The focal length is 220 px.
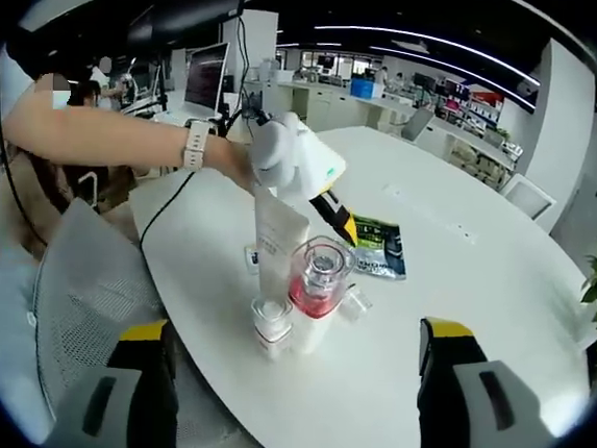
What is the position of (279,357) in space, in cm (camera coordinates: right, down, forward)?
(-2.3, 16.4, 23.3)

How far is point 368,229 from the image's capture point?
0.422 metres

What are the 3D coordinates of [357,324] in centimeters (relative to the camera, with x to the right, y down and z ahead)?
(8.2, 13.9, 27.3)

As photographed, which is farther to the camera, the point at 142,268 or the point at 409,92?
the point at 409,92

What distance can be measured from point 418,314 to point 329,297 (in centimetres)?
22.1

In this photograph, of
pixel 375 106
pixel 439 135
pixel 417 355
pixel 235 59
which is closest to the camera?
pixel 417 355

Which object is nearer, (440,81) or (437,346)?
(437,346)

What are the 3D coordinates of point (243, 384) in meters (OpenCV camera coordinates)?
(-0.064, 0.188, 0.200)

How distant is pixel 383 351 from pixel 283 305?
0.584 ft

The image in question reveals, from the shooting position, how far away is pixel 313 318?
16.1 centimetres

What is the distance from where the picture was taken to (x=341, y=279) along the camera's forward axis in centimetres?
14.7

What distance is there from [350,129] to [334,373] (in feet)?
3.430

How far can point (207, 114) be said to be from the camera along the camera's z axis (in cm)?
58.5

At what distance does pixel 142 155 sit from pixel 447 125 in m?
2.882

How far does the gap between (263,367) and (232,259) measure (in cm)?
18.2

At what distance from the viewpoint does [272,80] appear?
3.051 metres

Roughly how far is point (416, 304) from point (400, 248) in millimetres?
122

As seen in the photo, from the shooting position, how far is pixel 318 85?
2.865m

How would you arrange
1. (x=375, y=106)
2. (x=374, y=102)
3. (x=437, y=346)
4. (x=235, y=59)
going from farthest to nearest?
(x=235, y=59) → (x=375, y=106) → (x=374, y=102) → (x=437, y=346)

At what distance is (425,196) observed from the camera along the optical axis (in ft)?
1.841

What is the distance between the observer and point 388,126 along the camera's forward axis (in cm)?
254.2

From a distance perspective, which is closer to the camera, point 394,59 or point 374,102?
point 374,102

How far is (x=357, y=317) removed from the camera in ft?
0.922
